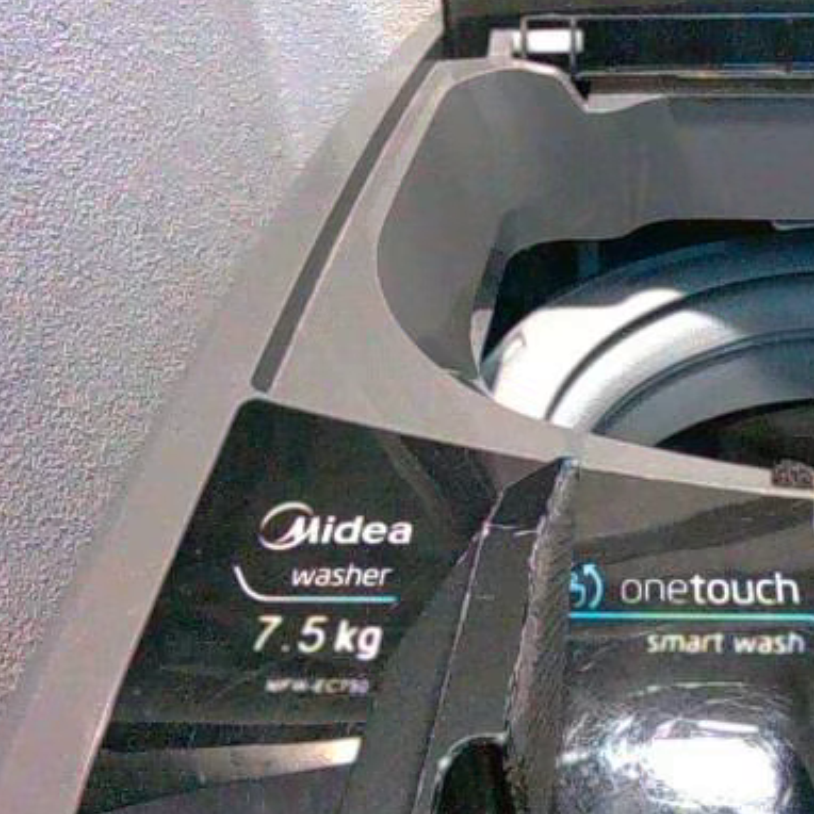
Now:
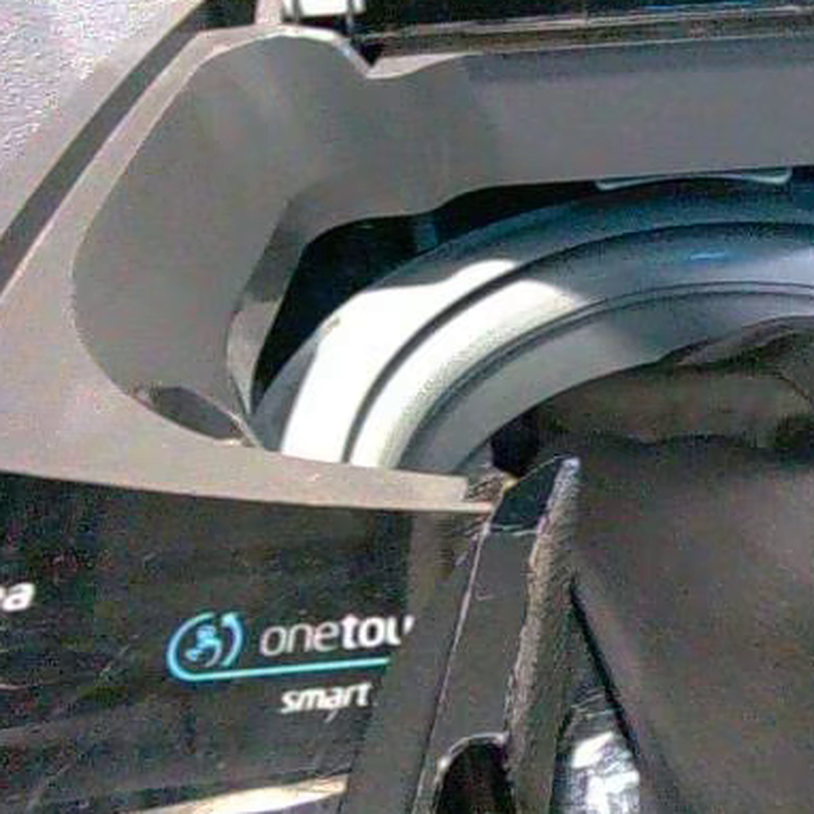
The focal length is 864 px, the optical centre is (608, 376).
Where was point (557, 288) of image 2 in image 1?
[720, 319]
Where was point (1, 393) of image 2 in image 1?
[345, 360]
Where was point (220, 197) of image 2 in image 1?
[458, 209]
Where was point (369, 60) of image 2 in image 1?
[584, 95]
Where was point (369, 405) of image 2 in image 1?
[548, 413]
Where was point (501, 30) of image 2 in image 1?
[704, 76]
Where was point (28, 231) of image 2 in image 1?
[335, 226]
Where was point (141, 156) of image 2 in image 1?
[412, 168]
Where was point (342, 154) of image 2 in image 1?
[550, 179]
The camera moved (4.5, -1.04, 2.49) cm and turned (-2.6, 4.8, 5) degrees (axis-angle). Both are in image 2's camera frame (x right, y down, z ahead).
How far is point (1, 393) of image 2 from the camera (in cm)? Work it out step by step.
In image 1: (345, 360)
Lens distortion: small
With the camera's turn undone = (345, 360) rotated by (2.6, -4.8, -5) degrees = (261, 347)
Parallax in x = 261 - 1 = 260 px
Pixels from centre = 261 - 608 = -347 px
Depth = (focal length * move right - pixels from centre * move ahead) / parallax = (864 * 4.5 - (-347) * 2.49) / 260 = (3888 - (-864.03)) / 260 = 4752.03 / 260 = 18.3 cm
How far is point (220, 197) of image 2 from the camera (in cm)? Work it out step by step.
In image 1: (458, 209)
Lens distortion: small
With the camera's turn undone = (458, 209) rotated by (2.6, -4.8, -5) degrees = (364, 182)
Parallax in x = 364 - 220 = 144 px
Pixels from centre = 364 - 608 = -244 px
Depth = (focal length * move right - pixels from centre * move ahead) / parallax = (864 * 4.5 - (-244) * 2.49) / 144 = (3888 - (-607.56)) / 144 = 4495.56 / 144 = 31.2 cm
